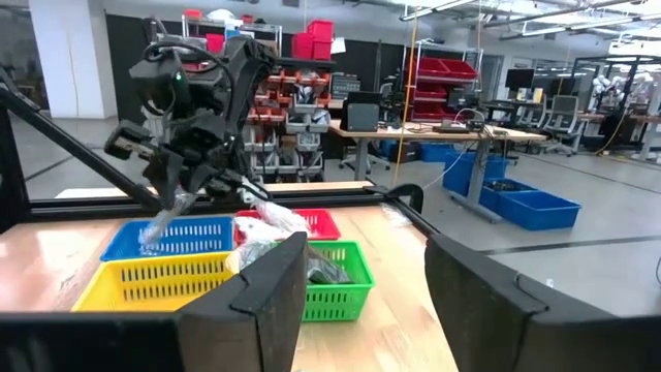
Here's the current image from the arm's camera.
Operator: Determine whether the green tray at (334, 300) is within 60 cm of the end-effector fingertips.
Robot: Yep.
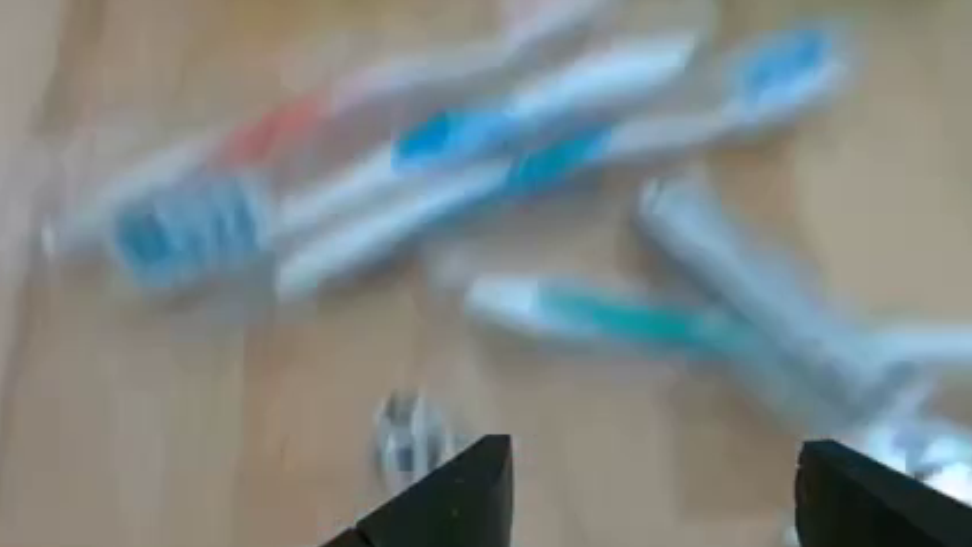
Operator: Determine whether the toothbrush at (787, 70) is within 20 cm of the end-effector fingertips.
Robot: Yep.
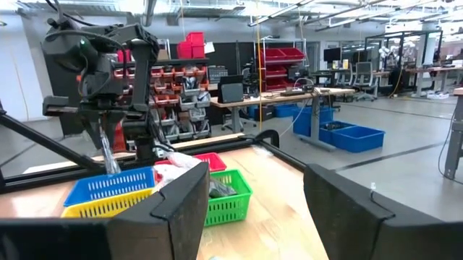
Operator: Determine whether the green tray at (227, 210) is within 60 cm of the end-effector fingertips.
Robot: Yep.
